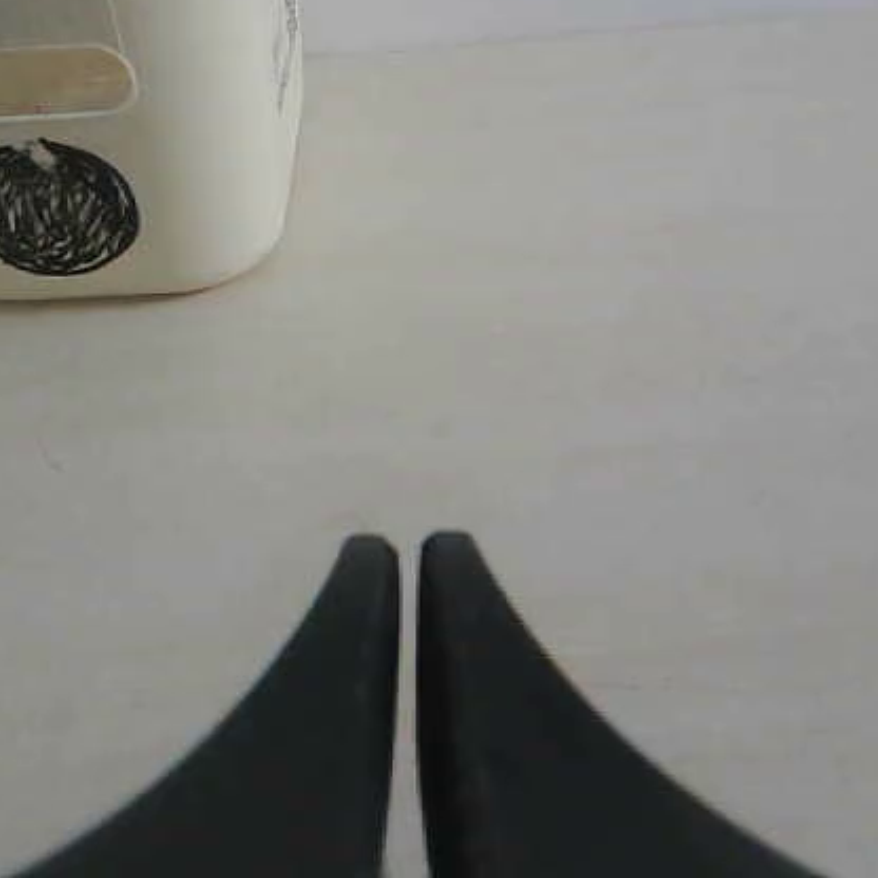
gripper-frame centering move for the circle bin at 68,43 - left 121 mm; up 36 mm
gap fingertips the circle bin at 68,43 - 310 mm
